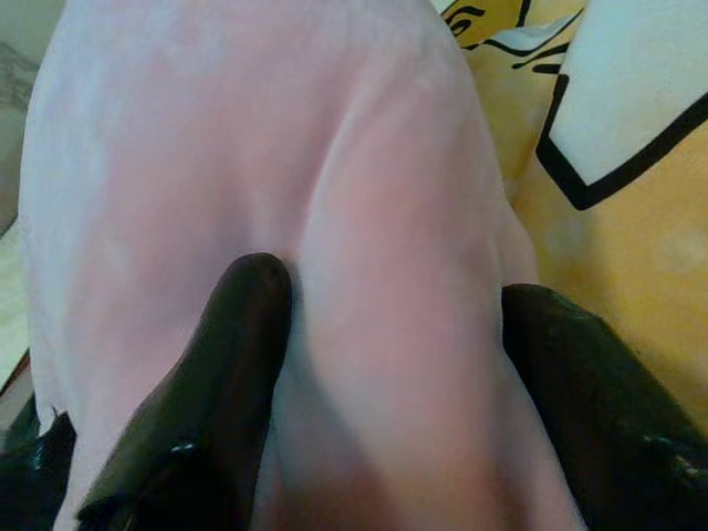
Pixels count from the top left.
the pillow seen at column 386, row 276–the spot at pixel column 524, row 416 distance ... 3.4 centimetres
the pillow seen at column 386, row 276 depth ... 8.3 centimetres
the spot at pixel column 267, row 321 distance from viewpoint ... 8.2 centimetres
